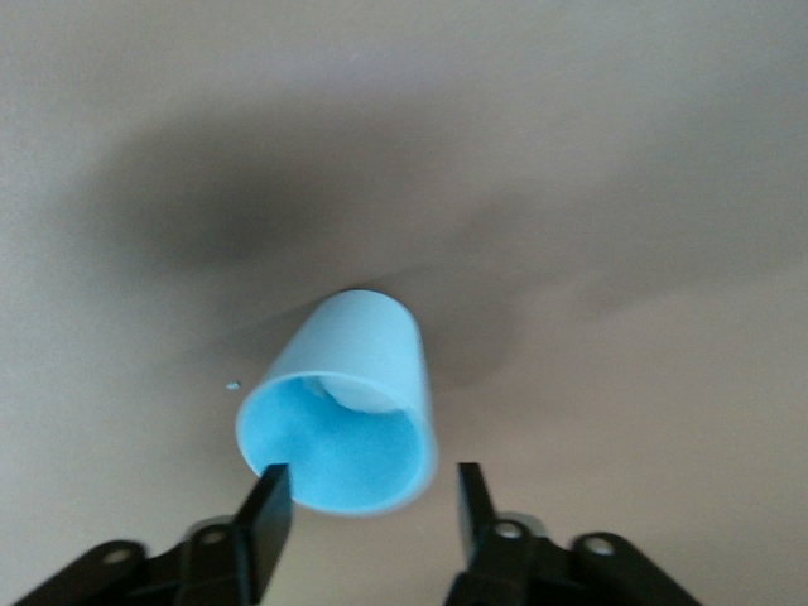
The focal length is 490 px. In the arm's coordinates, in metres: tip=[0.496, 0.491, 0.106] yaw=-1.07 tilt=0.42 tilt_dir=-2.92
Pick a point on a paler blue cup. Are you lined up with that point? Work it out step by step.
Paler blue cup: at (341, 409)
Going straight down, the gripper lands at: (407, 322)
Error right in the picture ≈ -0.028 m
Error up in the picture ≈ -0.029 m
Picture right, in the arm's axes = (cos(yaw), sin(yaw)) = (cos(-1.07), sin(-1.07)) = (0.480, -0.877)
Picture up, in the arm's axes = (-sin(yaw), cos(yaw)) = (0.877, 0.480)
Move = error right × picture right + error up × picture up = -0.028 × (0.480, -0.877) + (-0.029) × (0.877, 0.480) = (-0.039, 0.011) m
New position = tip + move = (0.496, 0.491) + (-0.039, 0.011) = (0.457, 0.502) m
Length of the move = √((-0.039)² + 0.011²) = 0.041 m
Lined up (within 0.02 m)? 0.041 ≥ 0.02, so no
